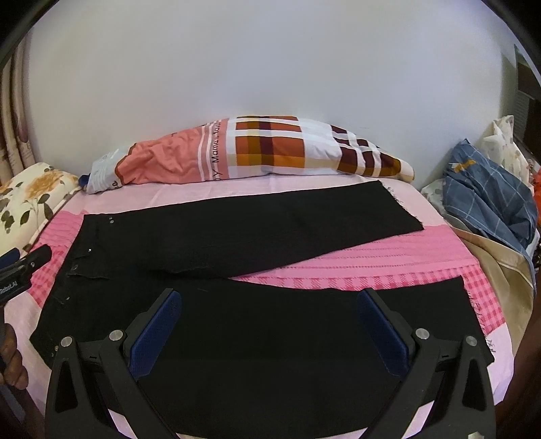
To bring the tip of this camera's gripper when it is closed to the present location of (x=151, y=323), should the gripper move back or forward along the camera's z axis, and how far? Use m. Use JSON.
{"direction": "back", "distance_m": 0.056}

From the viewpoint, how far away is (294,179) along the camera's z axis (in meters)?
0.511

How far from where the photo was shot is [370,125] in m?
0.560

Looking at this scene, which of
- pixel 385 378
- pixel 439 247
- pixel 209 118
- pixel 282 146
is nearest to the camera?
pixel 385 378

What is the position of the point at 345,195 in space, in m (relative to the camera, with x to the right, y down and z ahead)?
(0.176, -0.079, 0.453)

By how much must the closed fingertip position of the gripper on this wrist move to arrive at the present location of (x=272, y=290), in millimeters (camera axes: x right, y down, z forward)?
(4, 44, 139)

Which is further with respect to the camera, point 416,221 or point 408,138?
point 408,138

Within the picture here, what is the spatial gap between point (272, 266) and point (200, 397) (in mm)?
206

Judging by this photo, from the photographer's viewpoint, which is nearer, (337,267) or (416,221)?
(337,267)

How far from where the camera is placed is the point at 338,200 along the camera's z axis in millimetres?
438

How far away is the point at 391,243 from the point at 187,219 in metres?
0.392

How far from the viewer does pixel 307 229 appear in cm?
36.7

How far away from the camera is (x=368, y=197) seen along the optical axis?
1.471ft

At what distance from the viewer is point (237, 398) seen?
0.527 feet

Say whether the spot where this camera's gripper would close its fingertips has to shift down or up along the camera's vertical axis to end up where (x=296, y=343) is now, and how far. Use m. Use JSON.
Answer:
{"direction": "down", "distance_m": 0.093}

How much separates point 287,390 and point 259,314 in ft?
0.330

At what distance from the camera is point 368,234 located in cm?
35.8

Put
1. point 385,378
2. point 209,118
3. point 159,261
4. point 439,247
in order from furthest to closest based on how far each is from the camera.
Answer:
point 209,118
point 439,247
point 159,261
point 385,378

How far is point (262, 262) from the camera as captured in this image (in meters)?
0.308

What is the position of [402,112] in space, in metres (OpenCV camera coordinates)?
(0.455, -0.400, 0.518)

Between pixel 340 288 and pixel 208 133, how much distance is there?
471 mm

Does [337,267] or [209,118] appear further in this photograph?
[209,118]

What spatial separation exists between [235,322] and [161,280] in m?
0.120

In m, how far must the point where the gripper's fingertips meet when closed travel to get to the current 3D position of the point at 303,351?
0.131

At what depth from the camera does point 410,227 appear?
0.370 metres

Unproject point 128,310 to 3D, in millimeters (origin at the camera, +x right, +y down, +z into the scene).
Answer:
(-185, 107, 214)

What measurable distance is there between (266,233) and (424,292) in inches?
11.33
